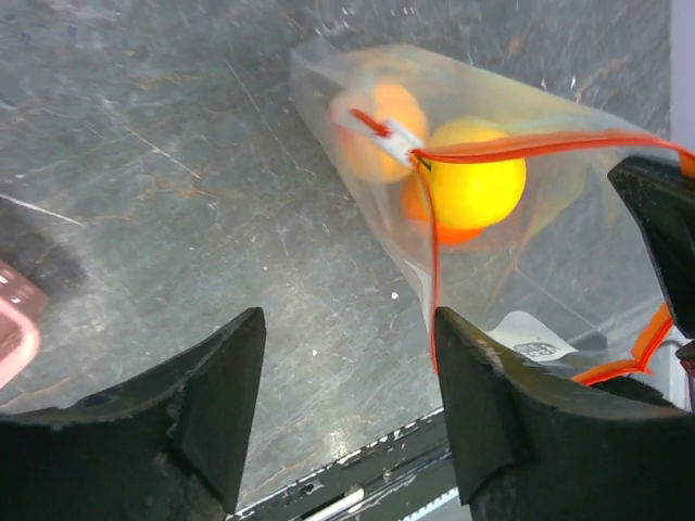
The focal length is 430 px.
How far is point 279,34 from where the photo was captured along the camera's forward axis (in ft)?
1.120

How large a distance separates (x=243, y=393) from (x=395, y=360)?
1.119 feet

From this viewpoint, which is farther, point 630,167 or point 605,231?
point 605,231

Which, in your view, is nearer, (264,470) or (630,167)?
(630,167)

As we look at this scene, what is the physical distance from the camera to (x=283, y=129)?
0.356 metres

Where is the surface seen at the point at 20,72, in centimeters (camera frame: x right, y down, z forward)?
(-22.1, -12.4, 27.8)

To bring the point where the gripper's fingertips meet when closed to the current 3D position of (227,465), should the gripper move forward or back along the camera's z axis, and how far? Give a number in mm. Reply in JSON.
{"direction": "back", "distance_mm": 45}

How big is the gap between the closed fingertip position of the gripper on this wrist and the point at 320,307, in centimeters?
25.2

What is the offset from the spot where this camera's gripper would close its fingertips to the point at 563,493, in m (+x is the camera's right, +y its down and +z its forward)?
(0.033, 0.015, -0.087)

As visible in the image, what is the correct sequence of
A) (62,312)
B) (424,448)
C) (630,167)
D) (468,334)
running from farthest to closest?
(424,448) > (62,312) > (630,167) > (468,334)

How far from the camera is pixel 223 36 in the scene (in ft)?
1.063

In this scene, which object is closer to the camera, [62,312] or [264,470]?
[62,312]

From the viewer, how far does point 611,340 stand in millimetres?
599

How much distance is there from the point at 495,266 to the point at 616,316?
24.9cm

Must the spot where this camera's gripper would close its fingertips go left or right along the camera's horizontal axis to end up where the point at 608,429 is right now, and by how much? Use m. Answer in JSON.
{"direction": "right", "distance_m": 0.031}

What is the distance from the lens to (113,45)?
0.296 m

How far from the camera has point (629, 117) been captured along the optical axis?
0.534m

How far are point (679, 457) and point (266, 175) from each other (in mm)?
344

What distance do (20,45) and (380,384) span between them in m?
0.403

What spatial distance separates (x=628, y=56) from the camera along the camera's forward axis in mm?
514

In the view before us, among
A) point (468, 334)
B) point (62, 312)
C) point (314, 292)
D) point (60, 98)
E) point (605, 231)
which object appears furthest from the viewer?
point (605, 231)

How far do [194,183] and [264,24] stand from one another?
0.456ft

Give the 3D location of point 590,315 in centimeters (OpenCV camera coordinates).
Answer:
(31.8, 7.5, 56.8)

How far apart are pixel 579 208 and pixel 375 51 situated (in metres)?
0.323

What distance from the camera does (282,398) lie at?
1.307 ft

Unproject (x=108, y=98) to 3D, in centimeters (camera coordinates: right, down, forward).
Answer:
(-17.6, -11.6, 30.0)

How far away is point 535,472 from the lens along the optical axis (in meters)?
0.067
